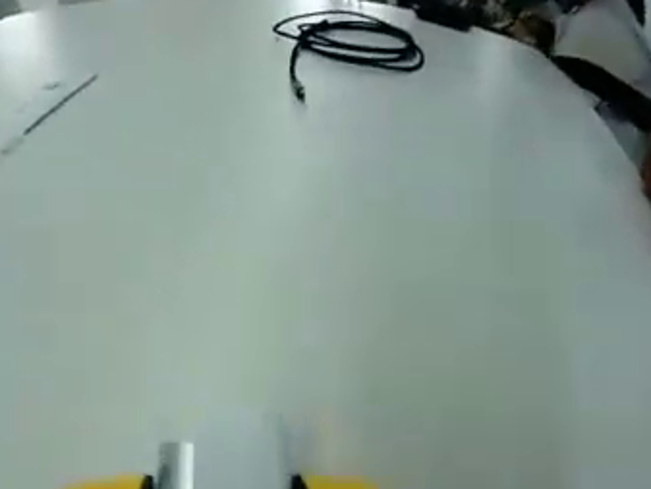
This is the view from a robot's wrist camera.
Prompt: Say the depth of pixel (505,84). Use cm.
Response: The depth is 42.7 cm.

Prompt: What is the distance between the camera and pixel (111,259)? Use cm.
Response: Estimated at 17.8 cm.

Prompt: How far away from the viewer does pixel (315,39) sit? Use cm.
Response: About 43.1 cm.

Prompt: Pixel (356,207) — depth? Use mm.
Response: The depth is 225 mm.

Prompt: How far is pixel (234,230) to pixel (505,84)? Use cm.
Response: About 39.7 cm, straight-line.

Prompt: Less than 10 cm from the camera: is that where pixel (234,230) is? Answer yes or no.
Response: no

